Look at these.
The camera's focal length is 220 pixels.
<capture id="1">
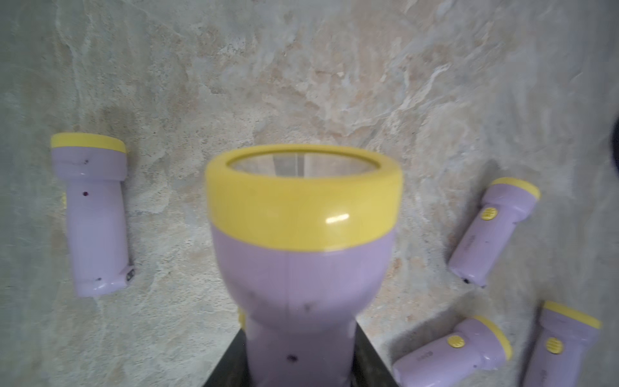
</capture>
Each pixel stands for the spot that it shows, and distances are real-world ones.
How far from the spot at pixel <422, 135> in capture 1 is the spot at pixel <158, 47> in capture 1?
29.7 cm
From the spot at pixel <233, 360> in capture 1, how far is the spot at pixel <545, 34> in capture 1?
49.4 cm
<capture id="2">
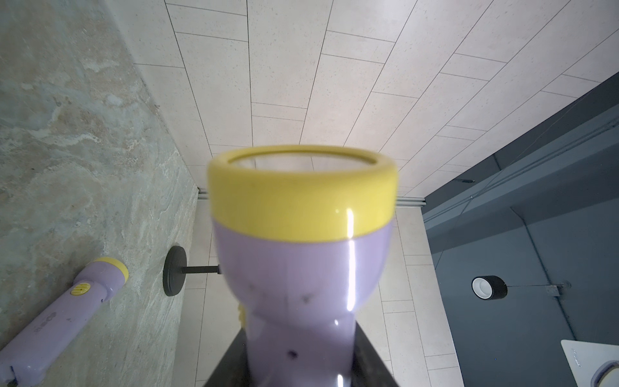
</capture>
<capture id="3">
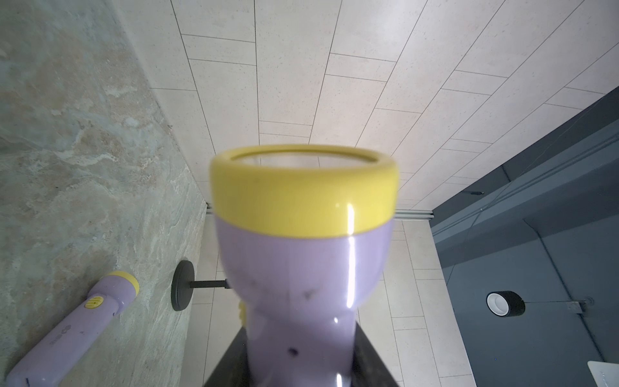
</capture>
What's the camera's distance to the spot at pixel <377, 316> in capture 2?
76.6 cm
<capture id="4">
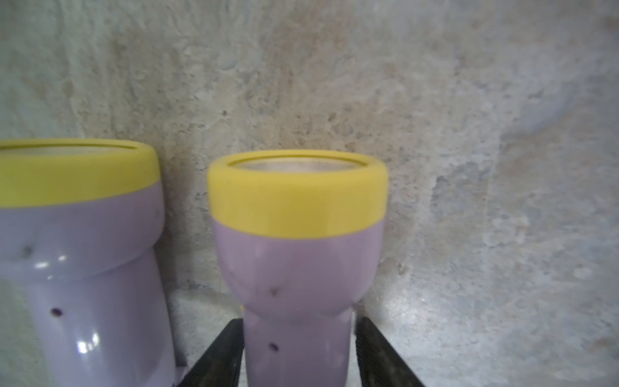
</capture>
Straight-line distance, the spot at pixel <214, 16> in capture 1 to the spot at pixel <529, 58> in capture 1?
39.9 cm
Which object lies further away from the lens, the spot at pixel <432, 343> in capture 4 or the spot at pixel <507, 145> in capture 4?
the spot at pixel <432, 343> in capture 4
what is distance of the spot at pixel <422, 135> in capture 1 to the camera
25.9 cm
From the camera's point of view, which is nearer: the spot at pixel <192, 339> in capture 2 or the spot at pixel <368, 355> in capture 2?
the spot at pixel <368, 355> in capture 2
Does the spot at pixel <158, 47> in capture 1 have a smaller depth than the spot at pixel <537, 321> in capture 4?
no
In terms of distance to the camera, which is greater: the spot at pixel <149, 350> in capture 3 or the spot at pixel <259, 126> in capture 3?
the spot at pixel <259, 126> in capture 3
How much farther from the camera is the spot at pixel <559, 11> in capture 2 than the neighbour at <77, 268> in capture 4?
29.4 cm
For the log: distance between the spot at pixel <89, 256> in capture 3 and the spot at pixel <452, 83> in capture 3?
66.1 cm
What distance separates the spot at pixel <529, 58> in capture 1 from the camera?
28.9 cm
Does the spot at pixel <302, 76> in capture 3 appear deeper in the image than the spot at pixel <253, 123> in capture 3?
no
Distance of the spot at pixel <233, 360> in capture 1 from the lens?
7.2 cm
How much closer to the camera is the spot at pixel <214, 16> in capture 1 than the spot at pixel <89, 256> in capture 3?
4.4 cm
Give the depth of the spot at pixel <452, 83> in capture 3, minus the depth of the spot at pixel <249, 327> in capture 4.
37.5 cm
